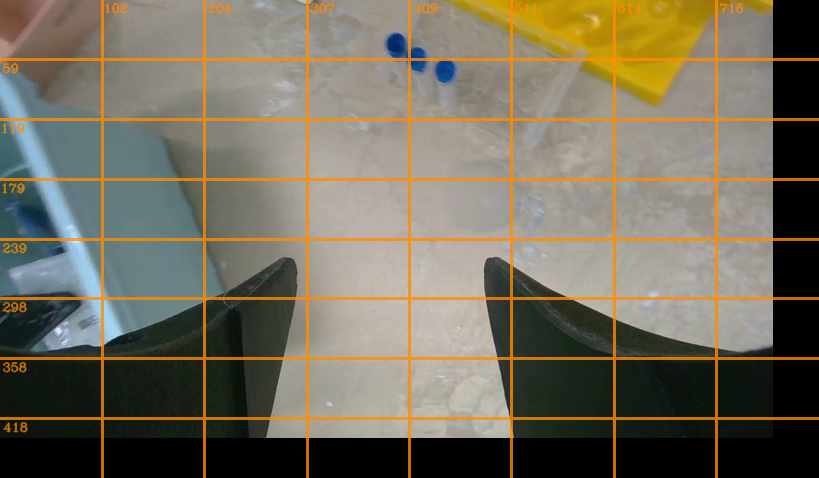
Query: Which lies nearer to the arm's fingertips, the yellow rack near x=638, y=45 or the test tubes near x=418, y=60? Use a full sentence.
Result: Between the yellow rack near x=638, y=45 and the test tubes near x=418, y=60, the end effector is closest to the test tubes.
